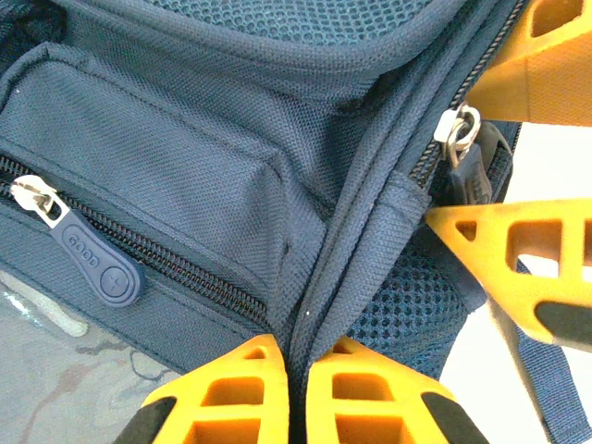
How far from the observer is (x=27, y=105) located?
0.396 feet

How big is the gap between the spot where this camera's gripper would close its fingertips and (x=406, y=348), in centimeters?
2.9

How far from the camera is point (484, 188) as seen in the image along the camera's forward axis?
3.83 inches

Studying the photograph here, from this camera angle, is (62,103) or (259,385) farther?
(62,103)

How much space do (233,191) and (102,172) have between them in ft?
0.154

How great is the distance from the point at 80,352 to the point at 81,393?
0.70 inches

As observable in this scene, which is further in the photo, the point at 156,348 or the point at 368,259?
the point at 156,348

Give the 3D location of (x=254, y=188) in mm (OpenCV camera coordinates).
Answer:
(-11, -9, 102)

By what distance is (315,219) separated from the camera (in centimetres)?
9.0

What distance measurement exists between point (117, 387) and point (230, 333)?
0.282 ft

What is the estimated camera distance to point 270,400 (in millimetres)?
62

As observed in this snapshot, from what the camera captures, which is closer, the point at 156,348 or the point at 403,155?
the point at 403,155

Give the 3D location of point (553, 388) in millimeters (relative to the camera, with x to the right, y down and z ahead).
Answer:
(134, 85, 185)

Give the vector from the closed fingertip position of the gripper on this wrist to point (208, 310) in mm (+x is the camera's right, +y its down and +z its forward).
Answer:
(-28, -7, 20)

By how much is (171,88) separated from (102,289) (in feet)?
0.219

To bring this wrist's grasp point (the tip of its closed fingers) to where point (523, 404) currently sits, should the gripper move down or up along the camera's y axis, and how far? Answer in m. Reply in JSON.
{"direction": "down", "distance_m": 0.059}

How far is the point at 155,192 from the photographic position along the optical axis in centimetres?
11.2

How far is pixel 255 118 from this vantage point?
0.325 feet

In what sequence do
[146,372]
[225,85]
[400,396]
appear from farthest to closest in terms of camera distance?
[146,372], [225,85], [400,396]

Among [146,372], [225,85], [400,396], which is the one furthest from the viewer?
[146,372]

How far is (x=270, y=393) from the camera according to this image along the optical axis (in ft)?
0.212

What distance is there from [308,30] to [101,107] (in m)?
0.072

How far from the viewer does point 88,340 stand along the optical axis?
6.39 inches

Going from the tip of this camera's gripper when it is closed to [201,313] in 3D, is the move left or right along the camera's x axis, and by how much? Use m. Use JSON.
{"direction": "left", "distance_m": 0.031}

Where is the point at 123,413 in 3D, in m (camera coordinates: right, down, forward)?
(-0.075, 0.085, 0.160)

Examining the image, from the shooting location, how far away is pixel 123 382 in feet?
0.527

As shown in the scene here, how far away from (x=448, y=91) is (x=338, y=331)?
5.9cm
